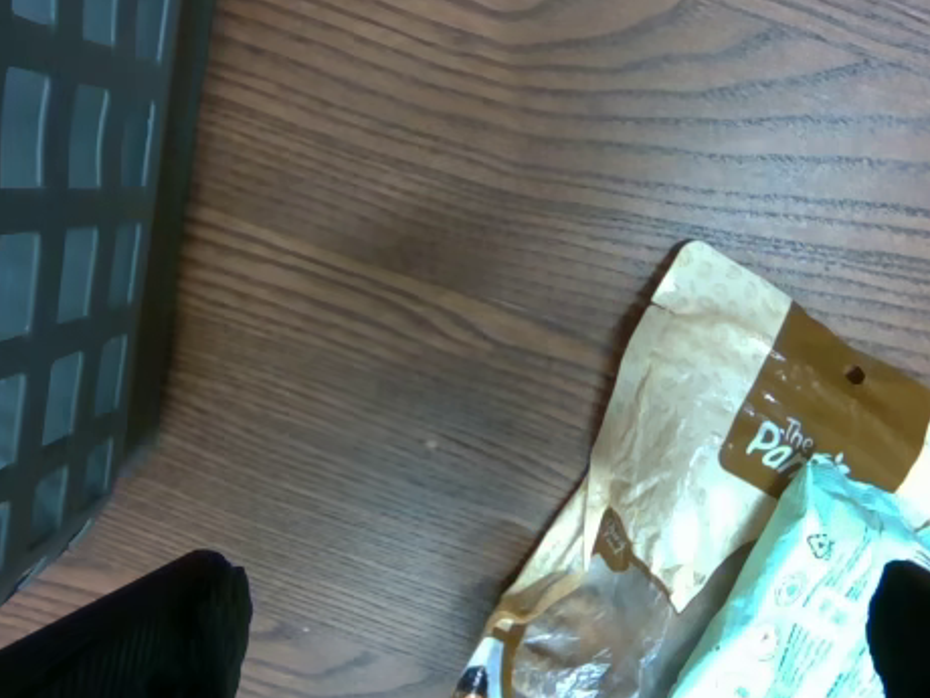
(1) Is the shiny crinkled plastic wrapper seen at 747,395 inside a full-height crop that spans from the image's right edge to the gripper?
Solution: Yes
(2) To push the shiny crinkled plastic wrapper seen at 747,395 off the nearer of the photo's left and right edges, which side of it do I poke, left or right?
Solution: Left
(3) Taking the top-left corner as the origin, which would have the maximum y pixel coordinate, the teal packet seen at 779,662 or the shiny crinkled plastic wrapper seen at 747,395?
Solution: The teal packet
